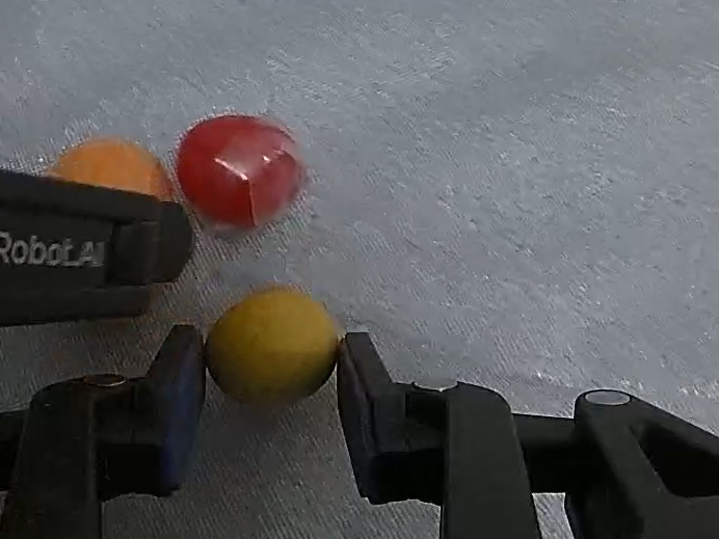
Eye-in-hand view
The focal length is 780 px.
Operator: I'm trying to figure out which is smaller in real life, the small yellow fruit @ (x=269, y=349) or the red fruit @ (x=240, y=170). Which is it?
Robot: small yellow fruit
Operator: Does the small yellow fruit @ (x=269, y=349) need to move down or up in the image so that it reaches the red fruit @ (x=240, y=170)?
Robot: up
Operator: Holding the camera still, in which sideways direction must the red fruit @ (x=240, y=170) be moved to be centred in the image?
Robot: right
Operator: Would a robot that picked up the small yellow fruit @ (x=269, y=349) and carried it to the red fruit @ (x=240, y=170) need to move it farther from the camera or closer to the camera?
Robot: farther
